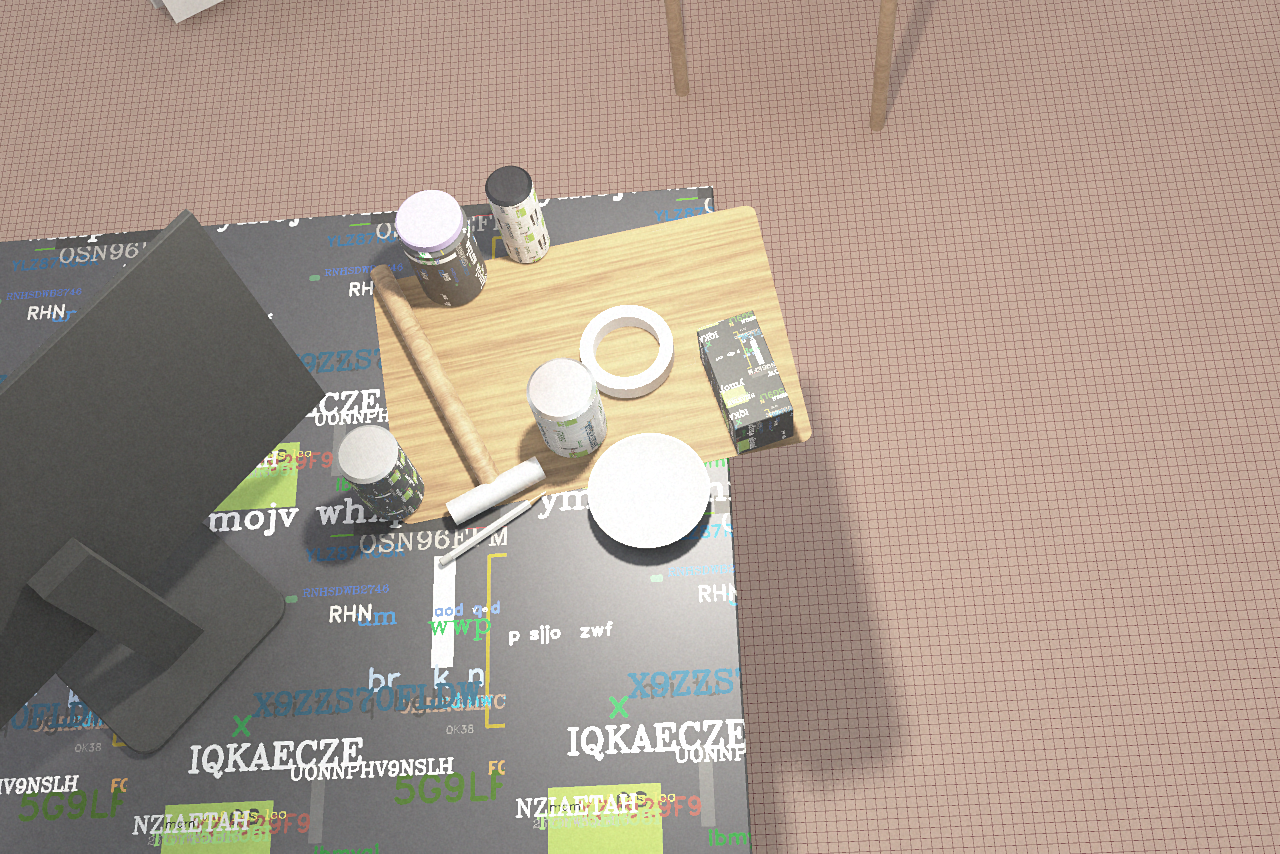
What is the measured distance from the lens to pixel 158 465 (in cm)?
130.3

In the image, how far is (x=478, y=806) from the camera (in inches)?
55.46

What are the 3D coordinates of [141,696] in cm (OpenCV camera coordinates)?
(-52.9, 28.6, 147.9)

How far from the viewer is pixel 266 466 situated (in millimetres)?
1581

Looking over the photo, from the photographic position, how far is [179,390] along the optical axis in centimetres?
126.1

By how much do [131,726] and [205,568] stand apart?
7.14 inches

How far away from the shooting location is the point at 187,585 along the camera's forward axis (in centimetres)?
152.3

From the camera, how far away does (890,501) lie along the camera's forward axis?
232.7 cm

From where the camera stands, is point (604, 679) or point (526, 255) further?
point (526, 255)

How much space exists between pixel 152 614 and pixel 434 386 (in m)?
0.389

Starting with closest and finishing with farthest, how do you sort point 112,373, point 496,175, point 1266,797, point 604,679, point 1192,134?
point 112,373
point 604,679
point 496,175
point 1266,797
point 1192,134

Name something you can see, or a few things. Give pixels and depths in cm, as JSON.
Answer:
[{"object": "bowl", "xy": [648, 490], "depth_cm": 151.9}]

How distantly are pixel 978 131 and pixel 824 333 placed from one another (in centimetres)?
50.8

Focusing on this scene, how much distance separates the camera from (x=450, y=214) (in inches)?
60.06

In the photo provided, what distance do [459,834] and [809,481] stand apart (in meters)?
1.109

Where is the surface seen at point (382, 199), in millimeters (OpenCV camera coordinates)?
(-492, -435, 2663)

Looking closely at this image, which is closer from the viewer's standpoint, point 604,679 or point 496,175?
point 604,679

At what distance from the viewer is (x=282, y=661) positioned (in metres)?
1.489
